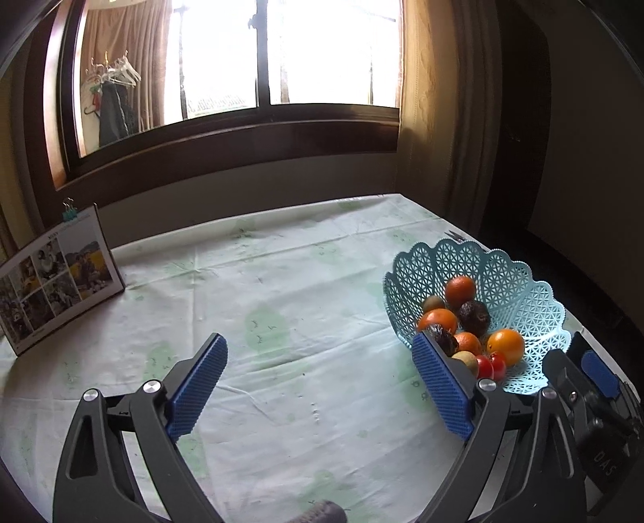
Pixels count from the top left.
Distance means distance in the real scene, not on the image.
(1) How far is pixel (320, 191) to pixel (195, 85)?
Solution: 56.3 cm
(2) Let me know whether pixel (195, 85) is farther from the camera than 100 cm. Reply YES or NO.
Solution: NO
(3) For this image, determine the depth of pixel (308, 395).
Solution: 19.0 cm
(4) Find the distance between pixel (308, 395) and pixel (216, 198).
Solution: 62.6 cm
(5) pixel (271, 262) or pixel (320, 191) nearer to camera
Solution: pixel (271, 262)
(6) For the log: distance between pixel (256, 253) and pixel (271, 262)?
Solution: 3.5 cm
